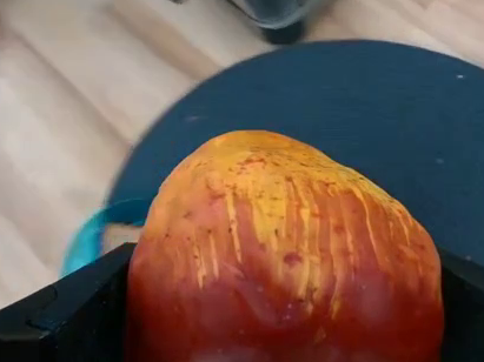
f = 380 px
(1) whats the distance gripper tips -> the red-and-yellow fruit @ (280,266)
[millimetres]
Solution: 43
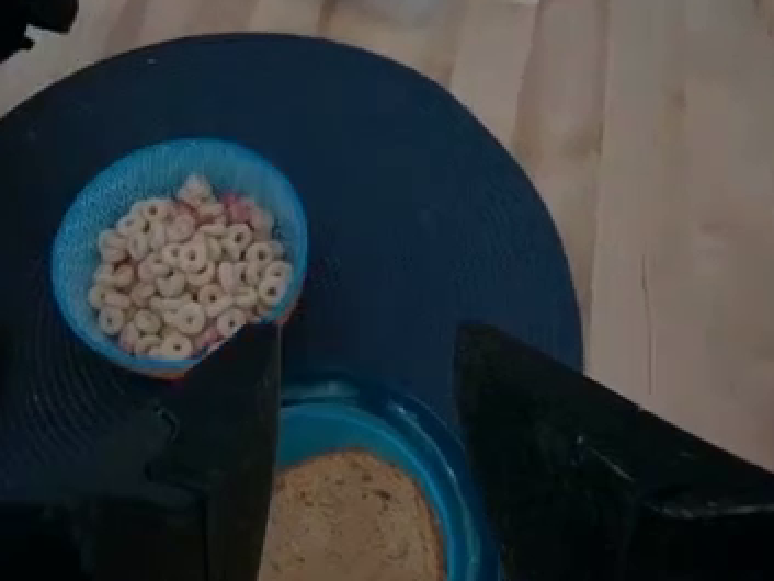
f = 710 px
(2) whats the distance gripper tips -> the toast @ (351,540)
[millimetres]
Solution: 228
